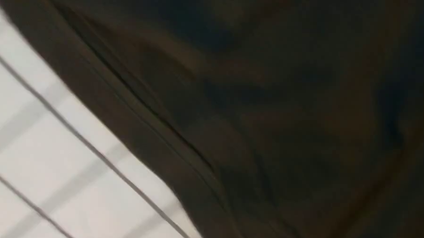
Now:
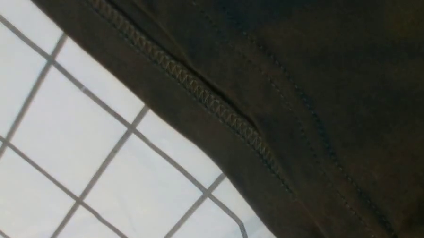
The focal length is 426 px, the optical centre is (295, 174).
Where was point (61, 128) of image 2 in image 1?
[40, 155]
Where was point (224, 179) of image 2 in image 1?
[180, 208]
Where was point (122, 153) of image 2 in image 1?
[95, 180]
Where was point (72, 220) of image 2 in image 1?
[33, 229]
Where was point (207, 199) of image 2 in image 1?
[164, 222]
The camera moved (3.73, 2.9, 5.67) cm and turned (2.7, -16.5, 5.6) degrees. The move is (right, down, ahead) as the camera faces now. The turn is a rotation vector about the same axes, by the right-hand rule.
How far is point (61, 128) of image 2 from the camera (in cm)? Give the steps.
Match in image 1: (40, 155)
Lens distortion: small
With the camera's turn undone = (40, 155) rotated by (-2.7, 16.5, -5.6) degrees = (186, 193)
Parallax in x = 186 - 61 = 125 px
Pixels from centre = 186 - 295 = -109 px
Depth = (focal length * move right - pixels from centre * move ahead) / parallax = (426 * 3.73 - (-109) * 5.67) / 125 = (1588.98 - (-618.03)) / 125 = 2207.01 / 125 = 17.7 cm
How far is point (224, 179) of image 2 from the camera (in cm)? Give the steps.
Match in image 1: (180, 208)
Lens distortion: small
With the camera's turn undone = (180, 208) rotated by (-2.7, 16.5, -5.6) degrees = (310, 232)
Parallax in x = 310 - 224 = 86 px
Pixels from centre = 310 - 295 = 15 px
Depth = (focal length * move right - pixels from centre * move ahead) / parallax = (426 * 3.73 - 15 * 5.67) / 86 = (1588.98 - 85.05) / 86 = 1503.93 / 86 = 17.5 cm
